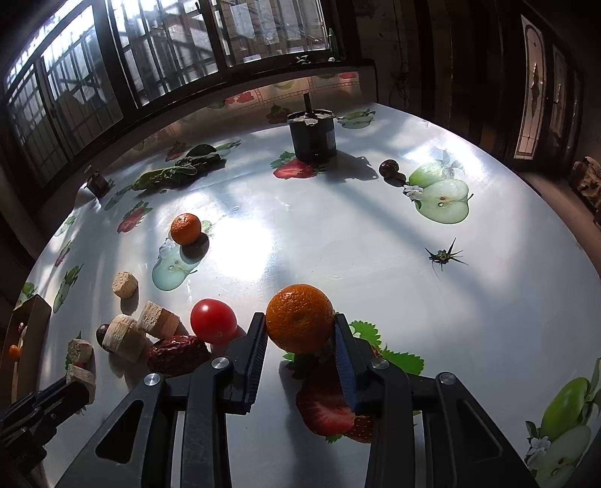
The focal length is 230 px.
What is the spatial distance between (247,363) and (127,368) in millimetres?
141

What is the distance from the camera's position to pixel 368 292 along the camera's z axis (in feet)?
0.480

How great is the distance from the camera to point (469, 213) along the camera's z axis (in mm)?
160

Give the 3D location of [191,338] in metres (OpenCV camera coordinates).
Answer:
(-0.066, 0.050, 0.127)

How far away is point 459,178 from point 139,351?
1.060ft

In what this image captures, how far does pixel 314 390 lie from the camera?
0.112m

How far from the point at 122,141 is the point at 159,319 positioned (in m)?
1.379

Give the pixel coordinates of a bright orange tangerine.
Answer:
(299, 318)

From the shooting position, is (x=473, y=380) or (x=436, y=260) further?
(x=436, y=260)

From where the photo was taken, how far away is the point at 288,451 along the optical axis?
91 millimetres

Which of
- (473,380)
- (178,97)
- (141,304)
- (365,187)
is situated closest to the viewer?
(473,380)

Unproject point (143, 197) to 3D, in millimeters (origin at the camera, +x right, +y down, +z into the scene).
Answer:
(-276, -110, 336)

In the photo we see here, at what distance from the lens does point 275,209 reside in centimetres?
22.4

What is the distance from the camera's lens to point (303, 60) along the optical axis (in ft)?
2.743

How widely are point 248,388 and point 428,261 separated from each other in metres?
0.146

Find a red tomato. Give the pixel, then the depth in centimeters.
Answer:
(213,320), 12.6 centimeters

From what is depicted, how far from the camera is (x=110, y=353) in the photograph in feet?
0.472

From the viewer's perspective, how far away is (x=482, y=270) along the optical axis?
0.132m

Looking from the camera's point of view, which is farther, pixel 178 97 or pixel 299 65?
pixel 178 97
